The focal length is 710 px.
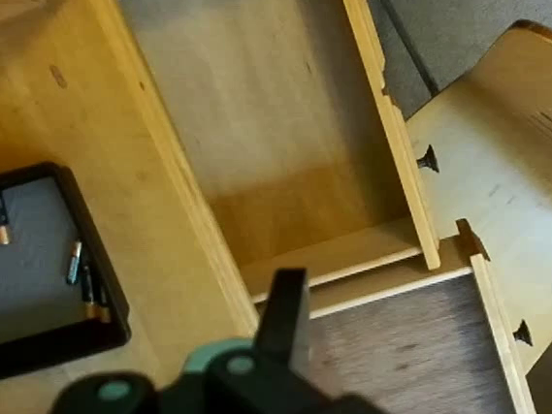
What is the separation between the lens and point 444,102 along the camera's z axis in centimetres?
92.8

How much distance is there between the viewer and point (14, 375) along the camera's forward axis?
2.165ft

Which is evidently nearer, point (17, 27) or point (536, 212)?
point (17, 27)

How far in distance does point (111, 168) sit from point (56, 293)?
128mm

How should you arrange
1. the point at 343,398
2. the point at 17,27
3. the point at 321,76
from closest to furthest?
the point at 343,398 < the point at 17,27 < the point at 321,76

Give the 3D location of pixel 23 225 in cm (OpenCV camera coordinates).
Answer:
(-21.8, 1.6, 66.0)

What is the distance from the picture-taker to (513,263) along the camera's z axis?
97.9 centimetres

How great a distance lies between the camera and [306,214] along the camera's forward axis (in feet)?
2.622

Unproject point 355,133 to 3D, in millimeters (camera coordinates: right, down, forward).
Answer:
(87, -80, 765)

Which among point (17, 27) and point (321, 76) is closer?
point (17, 27)

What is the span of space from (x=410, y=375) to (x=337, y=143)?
0.912 ft

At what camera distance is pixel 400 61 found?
1325 mm

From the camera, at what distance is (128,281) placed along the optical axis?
675 millimetres

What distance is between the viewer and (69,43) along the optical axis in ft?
2.033

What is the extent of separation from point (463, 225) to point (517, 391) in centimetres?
18.2

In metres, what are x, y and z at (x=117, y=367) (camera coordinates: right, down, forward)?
(-0.147, 0.153, 0.702)

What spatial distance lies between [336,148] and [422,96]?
62.2 cm

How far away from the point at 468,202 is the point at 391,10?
0.461 meters

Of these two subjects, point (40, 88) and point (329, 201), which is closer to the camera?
point (40, 88)

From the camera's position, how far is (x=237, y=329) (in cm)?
67.5

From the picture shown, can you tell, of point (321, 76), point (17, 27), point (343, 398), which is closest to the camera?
point (343, 398)

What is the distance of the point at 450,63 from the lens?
130.8 cm

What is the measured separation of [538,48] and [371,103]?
22.6cm
